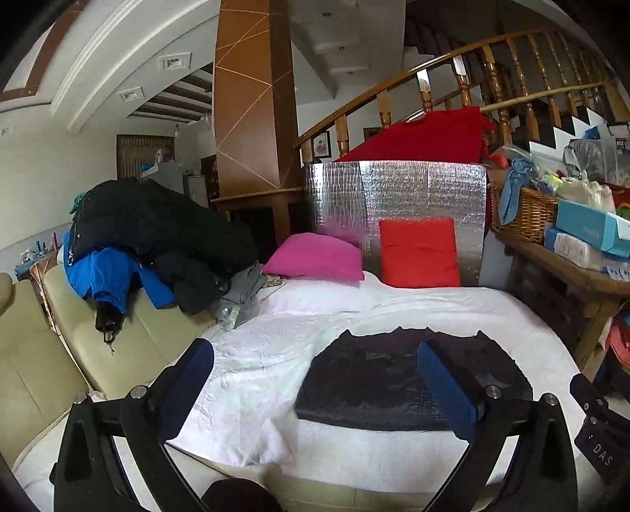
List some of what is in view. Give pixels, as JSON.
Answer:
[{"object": "cream leather sofa", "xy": [31, 354]}]

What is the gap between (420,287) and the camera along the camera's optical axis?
3.386ft

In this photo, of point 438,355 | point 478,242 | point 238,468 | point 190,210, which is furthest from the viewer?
point 478,242

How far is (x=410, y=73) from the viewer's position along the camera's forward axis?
37.35 inches

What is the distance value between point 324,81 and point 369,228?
353.3 cm

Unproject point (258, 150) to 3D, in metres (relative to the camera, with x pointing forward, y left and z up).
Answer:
(1.103, 0.277, 0.612)

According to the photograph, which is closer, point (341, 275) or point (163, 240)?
point (163, 240)

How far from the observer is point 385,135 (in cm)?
109.6

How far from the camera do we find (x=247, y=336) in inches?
30.59

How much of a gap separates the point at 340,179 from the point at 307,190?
0.655 ft

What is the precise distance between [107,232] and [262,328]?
2.011ft

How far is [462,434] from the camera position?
0.06m

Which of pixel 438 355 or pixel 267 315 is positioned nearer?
pixel 438 355

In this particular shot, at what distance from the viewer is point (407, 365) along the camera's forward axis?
1.582ft

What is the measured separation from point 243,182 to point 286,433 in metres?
1.15

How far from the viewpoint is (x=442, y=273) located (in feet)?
3.36

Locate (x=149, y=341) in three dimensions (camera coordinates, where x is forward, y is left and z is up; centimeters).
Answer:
(60.0, 50.7, -21.9)

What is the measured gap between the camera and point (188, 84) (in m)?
2.52
